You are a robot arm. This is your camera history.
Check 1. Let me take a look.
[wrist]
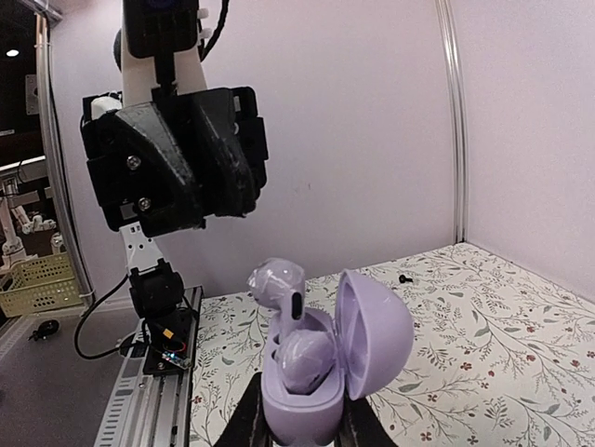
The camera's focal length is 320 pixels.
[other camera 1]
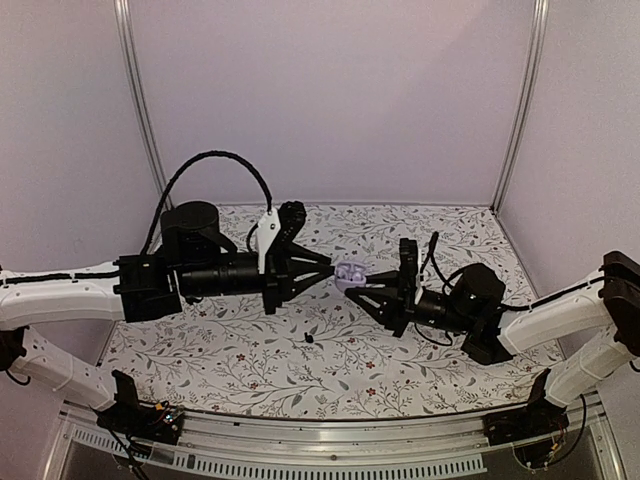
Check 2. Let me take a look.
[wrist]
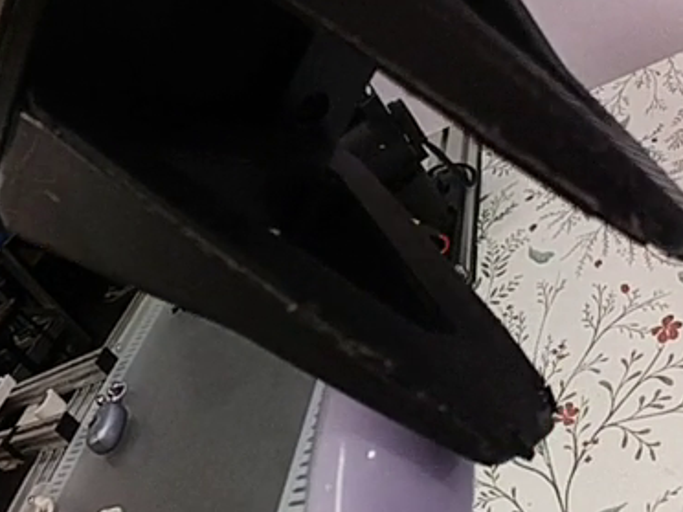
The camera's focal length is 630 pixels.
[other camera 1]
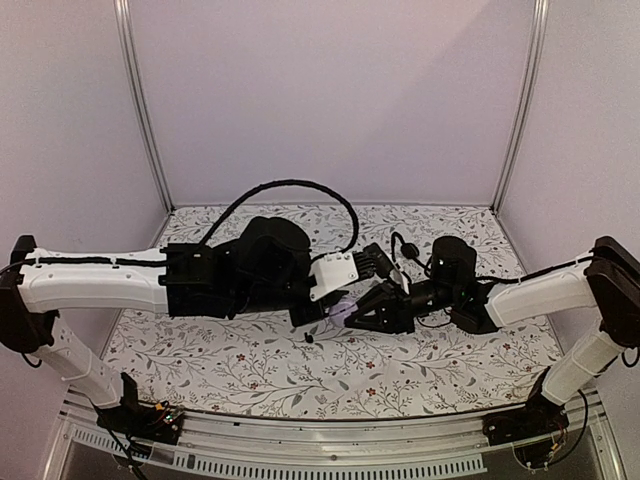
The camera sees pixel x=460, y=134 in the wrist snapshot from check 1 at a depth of 77.2 centimeters.
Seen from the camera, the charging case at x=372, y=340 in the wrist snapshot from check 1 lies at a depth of 7.0 centimeters.
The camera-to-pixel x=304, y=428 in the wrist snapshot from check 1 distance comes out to 6.1 centimeters.
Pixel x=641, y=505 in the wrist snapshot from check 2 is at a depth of 25.8 centimeters.
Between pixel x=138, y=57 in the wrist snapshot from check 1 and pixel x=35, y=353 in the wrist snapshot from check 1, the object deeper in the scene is pixel x=35, y=353 in the wrist snapshot from check 1.
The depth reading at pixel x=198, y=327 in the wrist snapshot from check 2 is 70.2 centimeters.
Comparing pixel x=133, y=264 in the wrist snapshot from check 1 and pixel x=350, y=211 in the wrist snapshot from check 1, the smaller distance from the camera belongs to pixel x=133, y=264 in the wrist snapshot from check 1.
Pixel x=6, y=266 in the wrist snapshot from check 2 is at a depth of 307.9 centimeters.
